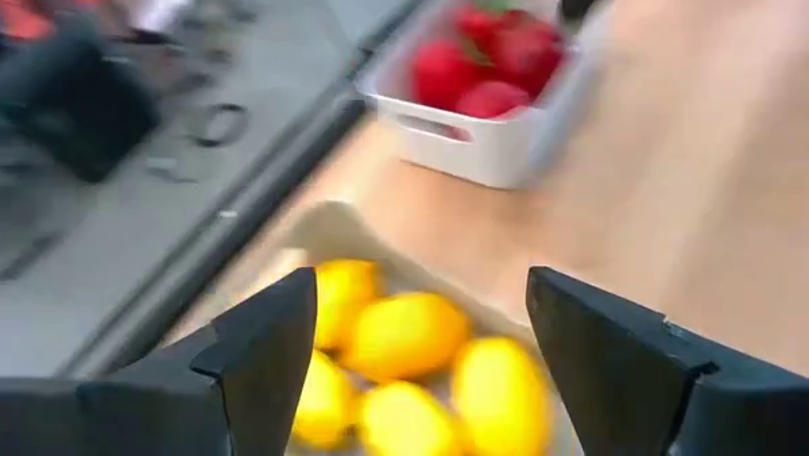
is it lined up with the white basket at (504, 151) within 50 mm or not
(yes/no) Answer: No.
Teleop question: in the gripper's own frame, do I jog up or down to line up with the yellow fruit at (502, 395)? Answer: Down.
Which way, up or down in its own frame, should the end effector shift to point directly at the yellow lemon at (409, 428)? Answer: Down.
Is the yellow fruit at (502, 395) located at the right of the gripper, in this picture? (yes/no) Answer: Yes.
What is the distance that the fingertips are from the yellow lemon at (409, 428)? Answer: 151 mm.
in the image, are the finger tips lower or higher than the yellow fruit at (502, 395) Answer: Higher.
